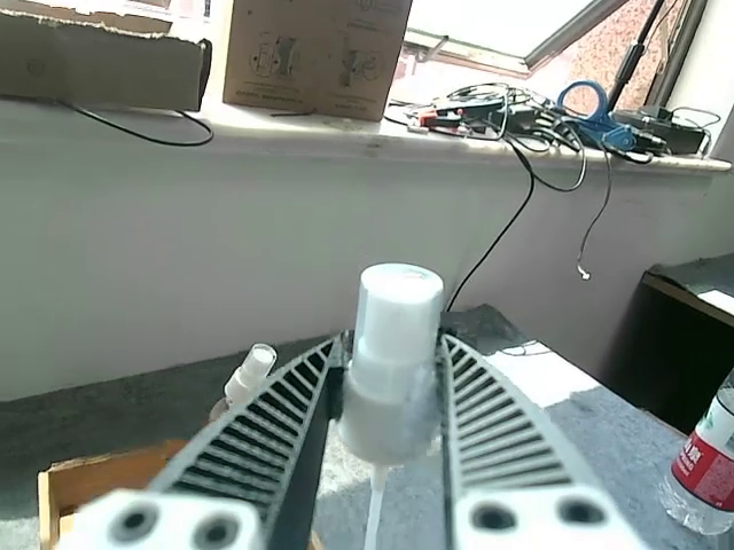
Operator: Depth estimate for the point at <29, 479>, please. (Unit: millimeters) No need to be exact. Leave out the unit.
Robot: 382
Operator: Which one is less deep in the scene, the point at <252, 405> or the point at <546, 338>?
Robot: point at <252, 405>
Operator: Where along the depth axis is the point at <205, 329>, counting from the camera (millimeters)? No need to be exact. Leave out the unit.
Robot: 527
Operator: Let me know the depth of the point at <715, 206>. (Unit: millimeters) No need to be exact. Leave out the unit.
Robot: 1119
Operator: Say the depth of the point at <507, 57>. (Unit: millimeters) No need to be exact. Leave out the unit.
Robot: 1262
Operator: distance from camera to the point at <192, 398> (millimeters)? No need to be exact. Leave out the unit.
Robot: 494
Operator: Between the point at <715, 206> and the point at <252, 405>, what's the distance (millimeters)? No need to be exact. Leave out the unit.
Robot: 1288
